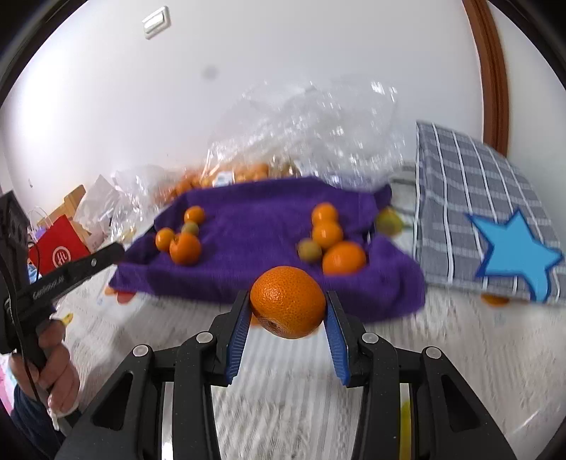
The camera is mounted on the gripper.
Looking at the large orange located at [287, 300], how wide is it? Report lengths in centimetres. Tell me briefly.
Roughly 3.6 cm.
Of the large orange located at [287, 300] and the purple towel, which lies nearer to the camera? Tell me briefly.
The large orange sits closer.
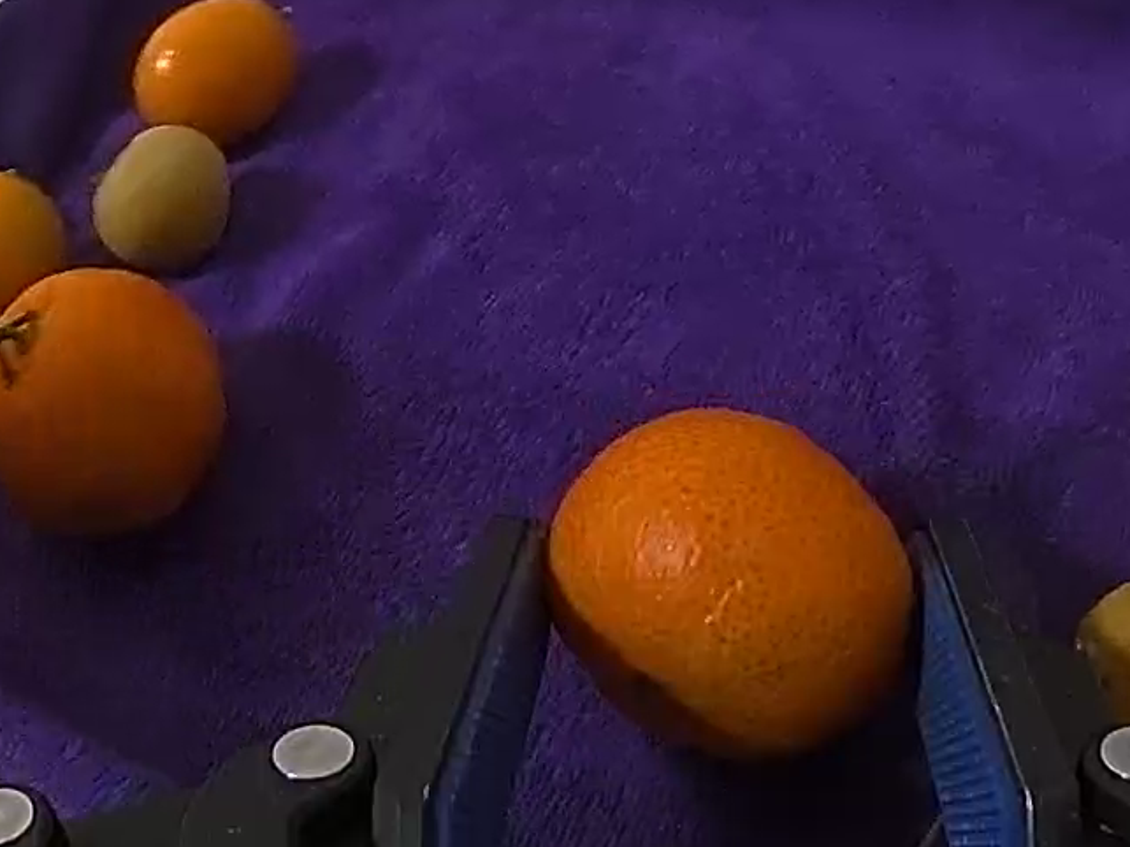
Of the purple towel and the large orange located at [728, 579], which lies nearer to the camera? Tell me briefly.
The large orange sits closer.
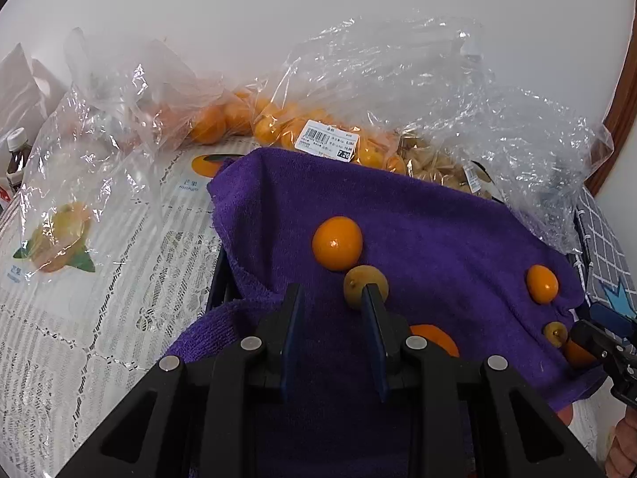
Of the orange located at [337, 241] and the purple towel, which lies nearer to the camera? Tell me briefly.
The orange sits closer.
